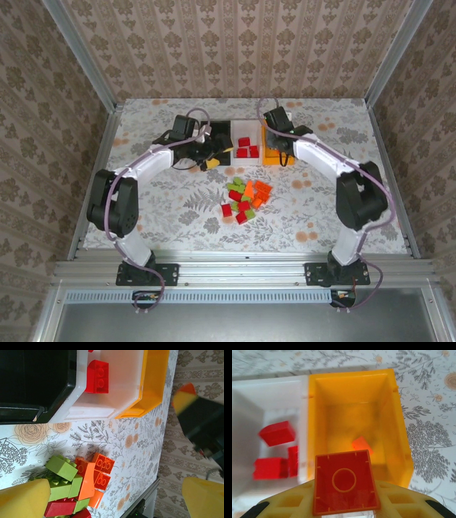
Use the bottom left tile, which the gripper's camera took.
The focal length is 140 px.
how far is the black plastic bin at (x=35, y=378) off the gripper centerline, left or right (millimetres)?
81 millimetres to the left
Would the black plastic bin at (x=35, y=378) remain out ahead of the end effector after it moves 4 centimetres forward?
yes
